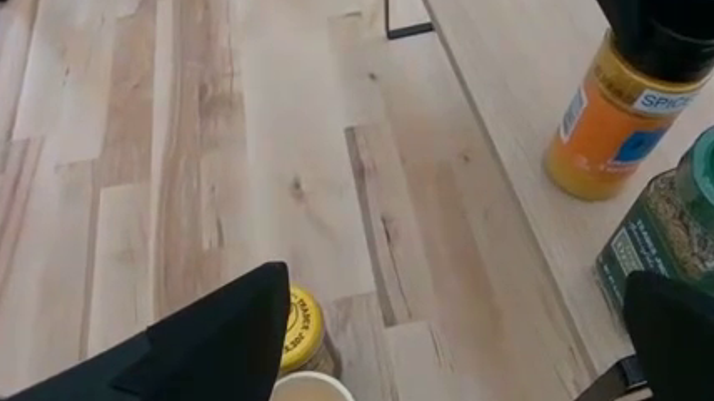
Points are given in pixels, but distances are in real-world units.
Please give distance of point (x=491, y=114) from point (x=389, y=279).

16.7 centimeters

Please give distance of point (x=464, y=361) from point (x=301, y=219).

17.8 centimeters

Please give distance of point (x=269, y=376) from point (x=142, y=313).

37.6 centimeters

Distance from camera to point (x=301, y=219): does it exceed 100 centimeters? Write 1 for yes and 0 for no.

0

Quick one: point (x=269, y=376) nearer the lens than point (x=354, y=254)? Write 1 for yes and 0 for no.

1

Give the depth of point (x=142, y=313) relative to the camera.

43.7 centimeters

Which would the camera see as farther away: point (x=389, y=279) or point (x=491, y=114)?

Point (x=389, y=279)

